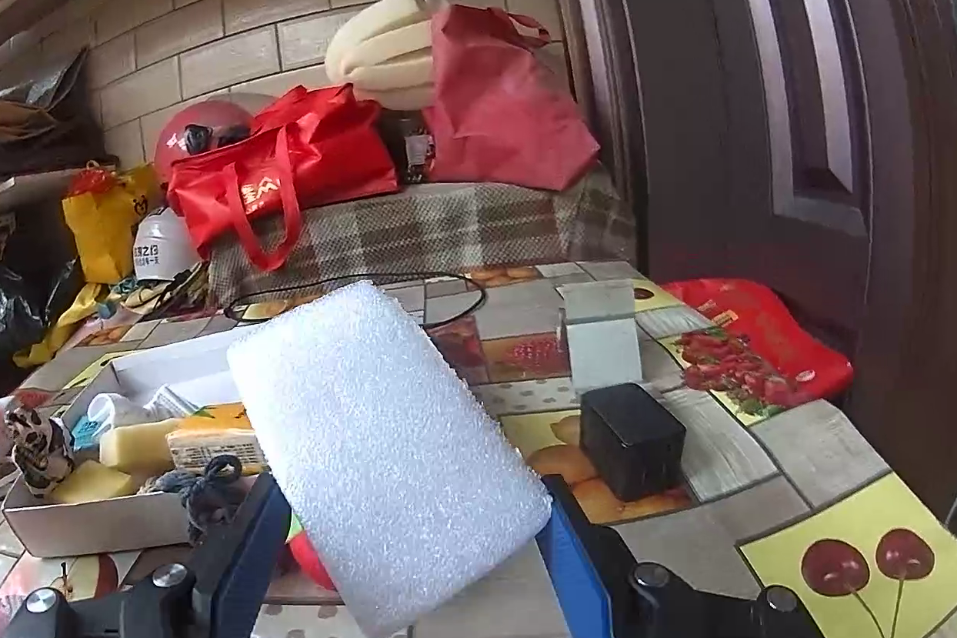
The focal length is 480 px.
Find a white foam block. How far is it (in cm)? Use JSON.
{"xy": [378, 445], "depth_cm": 10.7}
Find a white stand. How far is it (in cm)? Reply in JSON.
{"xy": [601, 338], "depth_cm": 33.4}
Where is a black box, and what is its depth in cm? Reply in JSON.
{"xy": [632, 442], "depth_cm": 21.7}
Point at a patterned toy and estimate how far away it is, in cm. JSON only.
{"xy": [40, 445], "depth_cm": 23.2}
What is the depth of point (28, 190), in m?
0.763
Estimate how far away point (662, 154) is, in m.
0.633
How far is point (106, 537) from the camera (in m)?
0.221
